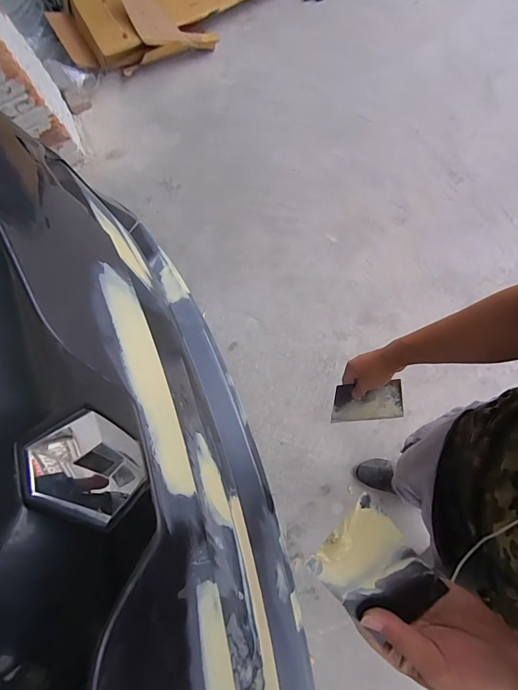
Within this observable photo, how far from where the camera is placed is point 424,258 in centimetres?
146.6

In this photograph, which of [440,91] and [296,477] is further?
[440,91]

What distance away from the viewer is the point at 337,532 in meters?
0.295

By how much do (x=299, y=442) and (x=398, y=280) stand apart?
72.8 cm

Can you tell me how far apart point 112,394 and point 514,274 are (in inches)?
59.95

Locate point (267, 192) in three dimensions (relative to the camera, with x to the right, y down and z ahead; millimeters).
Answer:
(35, -667, 1640)

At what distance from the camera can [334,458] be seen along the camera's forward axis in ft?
4.314

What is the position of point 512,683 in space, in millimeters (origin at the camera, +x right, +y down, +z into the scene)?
(190, 254, 281)

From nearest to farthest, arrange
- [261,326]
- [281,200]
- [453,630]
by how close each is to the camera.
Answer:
[453,630]
[261,326]
[281,200]

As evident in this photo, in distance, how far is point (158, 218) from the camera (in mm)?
1643

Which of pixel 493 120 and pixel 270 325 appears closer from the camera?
pixel 270 325

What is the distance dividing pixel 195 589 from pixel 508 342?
0.449 meters

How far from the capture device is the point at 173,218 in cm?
165.7

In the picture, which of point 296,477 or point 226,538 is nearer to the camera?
point 226,538

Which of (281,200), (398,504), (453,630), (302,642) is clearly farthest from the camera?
(281,200)

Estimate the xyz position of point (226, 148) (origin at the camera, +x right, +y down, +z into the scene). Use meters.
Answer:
(-0.149, -0.899, 1.720)

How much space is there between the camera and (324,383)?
1383 millimetres

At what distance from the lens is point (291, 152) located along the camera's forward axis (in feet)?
5.486

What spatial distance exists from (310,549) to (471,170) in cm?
160.6

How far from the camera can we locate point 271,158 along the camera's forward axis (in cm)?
168.7

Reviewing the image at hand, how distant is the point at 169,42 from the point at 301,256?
4.514ft

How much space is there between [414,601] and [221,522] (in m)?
0.356

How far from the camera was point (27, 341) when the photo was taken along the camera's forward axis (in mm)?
325
